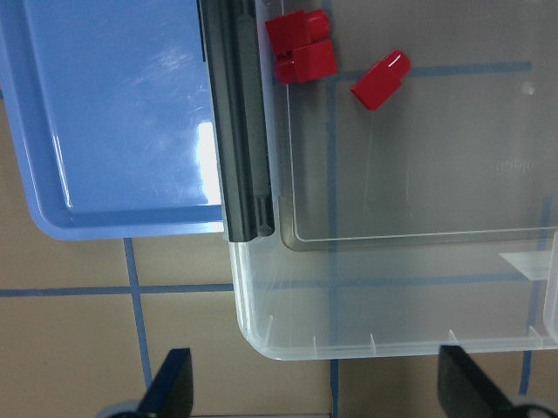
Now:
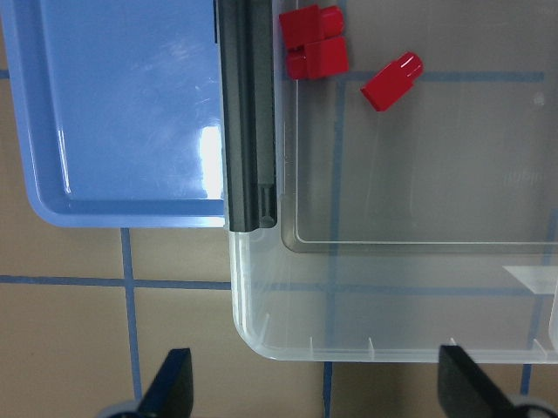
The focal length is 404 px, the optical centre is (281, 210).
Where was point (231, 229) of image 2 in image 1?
[230, 240]
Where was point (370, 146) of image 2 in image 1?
[362, 144]
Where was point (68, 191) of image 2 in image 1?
[69, 205]
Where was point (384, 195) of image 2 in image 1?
[379, 191]
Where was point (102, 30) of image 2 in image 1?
[92, 45]
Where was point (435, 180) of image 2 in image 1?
[429, 174]
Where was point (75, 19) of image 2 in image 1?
[64, 36]
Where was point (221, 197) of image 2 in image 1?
[220, 203]
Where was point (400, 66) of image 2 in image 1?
[388, 65]
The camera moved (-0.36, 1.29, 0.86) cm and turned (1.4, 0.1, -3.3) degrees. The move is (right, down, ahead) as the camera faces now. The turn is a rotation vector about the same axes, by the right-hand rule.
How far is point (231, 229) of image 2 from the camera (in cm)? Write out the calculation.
Match in image 1: (230, 240)
Lens distortion: small
Corrected for the turn = (230, 240) rotated by (-1.4, -0.1, 3.3) degrees = (227, 247)
Disparity in y = 247 − 229 = 18 px
Pixels from centre = 247 − 210 = 37 px
Depth = (focal length × move down − pixels from centre × move ahead) ÷ disparity = (404 × 1.29 − 37 × 0.86) ÷ 18 = (521.16 − 31.82) ÷ 18 = 489.34 ÷ 18 = 27.2 cm
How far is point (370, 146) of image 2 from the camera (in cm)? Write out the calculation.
Match in image 1: (362, 144)
Lens distortion: small
Corrected for the turn = (362, 144) rotated by (-1.4, -0.1, 3.3) degrees = (364, 159)
Disparity in y = 159 − 146 = 13 px
Pixels from centre = 159 − 210 = -51 px
Depth = (focal length × move down − pixels from centre × move ahead) ÷ disparity = (404 × 1.29 − (-51) × 0.86) ÷ 13 = (521.16 − (-43.86)) ÷ 13 = 565.02 ÷ 13 = 43.5 cm
